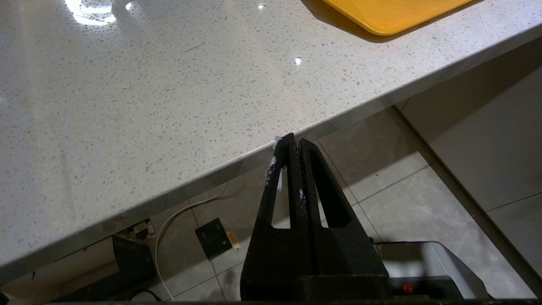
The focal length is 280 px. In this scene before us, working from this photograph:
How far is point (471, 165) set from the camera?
0.95m

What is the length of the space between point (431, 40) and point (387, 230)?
2.878 ft

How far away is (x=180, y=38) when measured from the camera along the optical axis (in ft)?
1.06

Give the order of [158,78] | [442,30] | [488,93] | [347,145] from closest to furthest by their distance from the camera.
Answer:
1. [158,78]
2. [442,30]
3. [488,93]
4. [347,145]

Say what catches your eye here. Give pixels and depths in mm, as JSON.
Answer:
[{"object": "speckled pale stone tabletop", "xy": [127, 106], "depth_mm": 281}]

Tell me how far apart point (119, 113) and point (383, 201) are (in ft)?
3.39

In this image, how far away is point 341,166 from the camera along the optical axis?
3.804 feet

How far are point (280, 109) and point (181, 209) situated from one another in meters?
0.93

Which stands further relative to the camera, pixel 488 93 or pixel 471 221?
pixel 471 221

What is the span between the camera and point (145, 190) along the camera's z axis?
24.0 cm

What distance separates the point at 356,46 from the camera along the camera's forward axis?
0.31 m

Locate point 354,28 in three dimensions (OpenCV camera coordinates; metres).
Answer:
(0.097, -0.150, 0.325)

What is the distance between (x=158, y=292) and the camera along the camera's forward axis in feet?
3.13

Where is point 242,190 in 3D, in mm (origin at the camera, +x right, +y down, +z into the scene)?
(-120, 144, 1118)

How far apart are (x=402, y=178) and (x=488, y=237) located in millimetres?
361

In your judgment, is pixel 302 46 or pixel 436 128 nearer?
pixel 302 46

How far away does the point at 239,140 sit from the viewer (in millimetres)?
261

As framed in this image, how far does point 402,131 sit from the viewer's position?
48.00 inches
